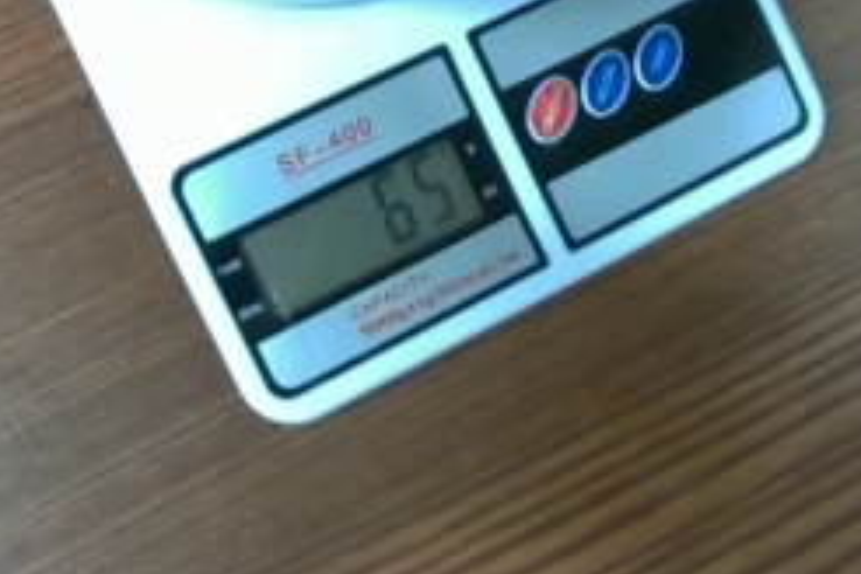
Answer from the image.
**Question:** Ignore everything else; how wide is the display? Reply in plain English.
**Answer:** It's about 0.020 metres across.

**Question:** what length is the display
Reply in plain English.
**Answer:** Around 0.051 metres long.

